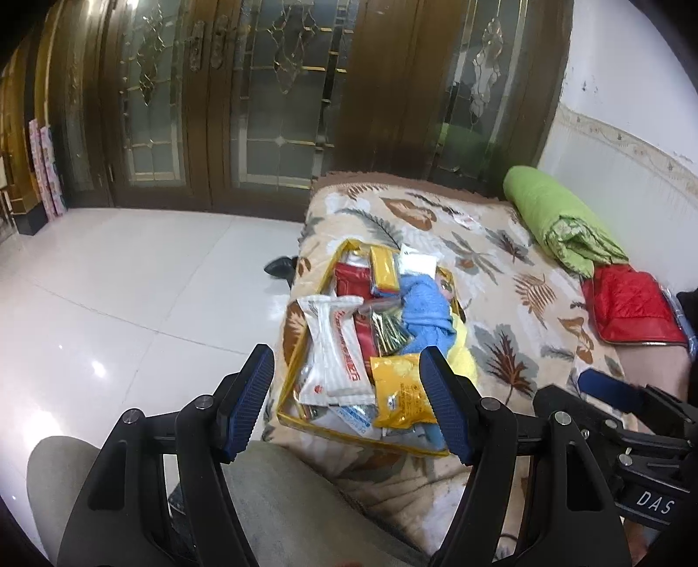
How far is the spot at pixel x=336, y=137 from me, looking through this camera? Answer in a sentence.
The camera is separated from the spot at pixel x=336, y=137 by 41.6 inches.
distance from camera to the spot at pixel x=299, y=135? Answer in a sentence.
In camera coordinates, the spot at pixel x=299, y=135 has a depth of 42.1 inches.
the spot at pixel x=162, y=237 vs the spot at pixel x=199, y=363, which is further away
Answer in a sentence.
Given the spot at pixel x=162, y=237 and the spot at pixel x=199, y=363, the farther one from the lens is the spot at pixel x=162, y=237.
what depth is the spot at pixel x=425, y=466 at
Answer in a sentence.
The depth at the spot at pixel x=425, y=466 is 9.4 inches.
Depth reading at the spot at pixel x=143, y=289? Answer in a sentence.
As far as I can tell, the spot at pixel x=143, y=289 is 33.5 inches from the camera.
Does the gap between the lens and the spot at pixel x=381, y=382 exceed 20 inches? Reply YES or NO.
NO
